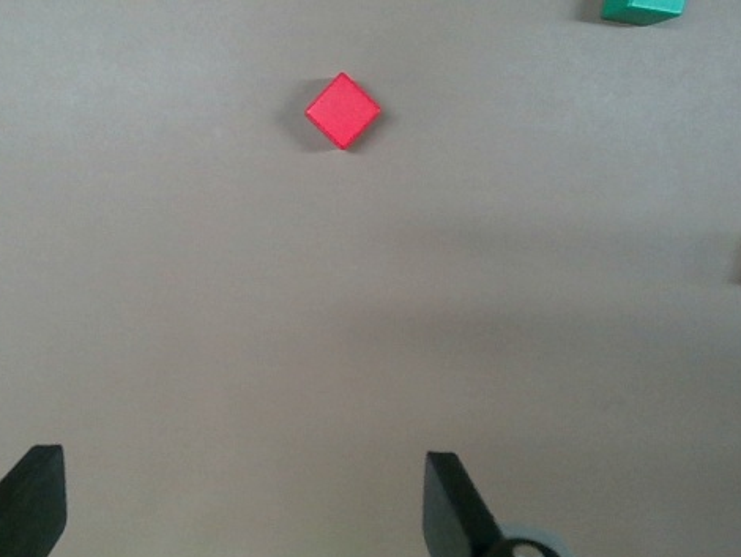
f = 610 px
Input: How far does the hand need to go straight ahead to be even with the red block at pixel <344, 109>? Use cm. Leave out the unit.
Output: 39.5
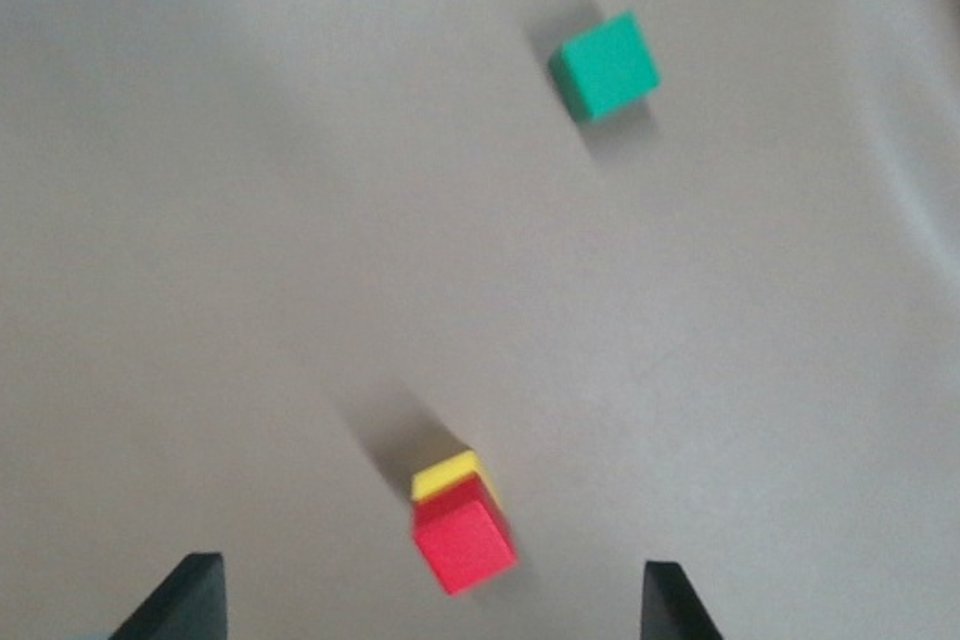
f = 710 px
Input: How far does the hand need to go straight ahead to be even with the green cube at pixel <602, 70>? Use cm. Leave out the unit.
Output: 29.1
